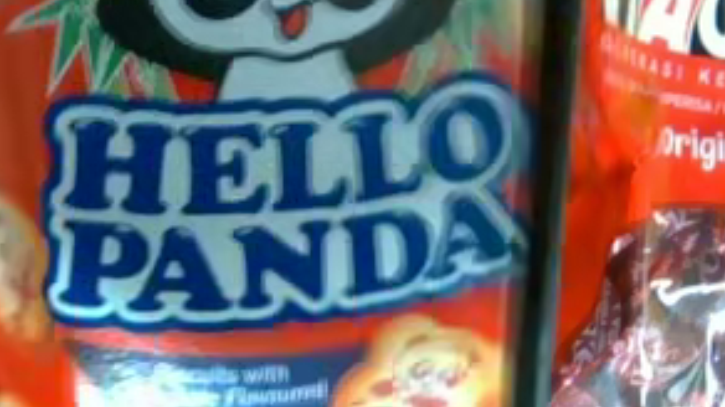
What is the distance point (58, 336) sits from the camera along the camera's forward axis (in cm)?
9.2

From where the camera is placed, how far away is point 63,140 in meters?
0.085

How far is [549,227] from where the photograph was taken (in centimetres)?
11.4

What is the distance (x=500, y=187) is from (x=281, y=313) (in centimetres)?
3.1

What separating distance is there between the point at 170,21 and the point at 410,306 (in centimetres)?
4.6

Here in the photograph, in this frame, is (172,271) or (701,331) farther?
(701,331)

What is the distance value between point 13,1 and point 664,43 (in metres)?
0.149

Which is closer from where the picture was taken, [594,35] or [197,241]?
[197,241]

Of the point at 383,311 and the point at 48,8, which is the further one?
the point at 383,311

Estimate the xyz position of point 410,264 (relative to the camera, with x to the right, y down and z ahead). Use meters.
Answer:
(0.006, 0.008, 0.101)

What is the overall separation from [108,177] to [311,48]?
27 millimetres

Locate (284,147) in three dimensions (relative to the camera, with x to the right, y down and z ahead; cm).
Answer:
(-0.9, -0.6, 9.2)

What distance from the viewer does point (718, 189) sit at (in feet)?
0.649

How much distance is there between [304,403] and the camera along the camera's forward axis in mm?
103

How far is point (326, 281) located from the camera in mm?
98

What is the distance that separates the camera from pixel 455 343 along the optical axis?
10.8cm

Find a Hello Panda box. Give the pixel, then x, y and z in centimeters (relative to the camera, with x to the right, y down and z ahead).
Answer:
(284, 229), at (-0.9, 0.3, 9.4)

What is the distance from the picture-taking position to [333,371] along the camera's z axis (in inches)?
4.03
